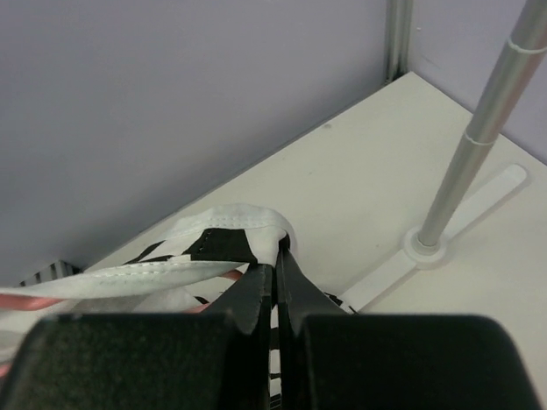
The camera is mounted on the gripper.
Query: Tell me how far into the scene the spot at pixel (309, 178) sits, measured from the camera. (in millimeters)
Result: Looks like 581 mm.
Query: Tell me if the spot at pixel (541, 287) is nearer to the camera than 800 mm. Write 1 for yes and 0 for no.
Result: 1
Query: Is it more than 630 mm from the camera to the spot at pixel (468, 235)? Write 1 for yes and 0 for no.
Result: 0
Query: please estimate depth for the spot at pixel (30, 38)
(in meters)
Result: Roughly 0.365 m from the viewpoint.
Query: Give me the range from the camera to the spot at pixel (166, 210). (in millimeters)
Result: 659 mm or so.
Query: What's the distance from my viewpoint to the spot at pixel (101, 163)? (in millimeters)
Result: Approximately 517 mm.
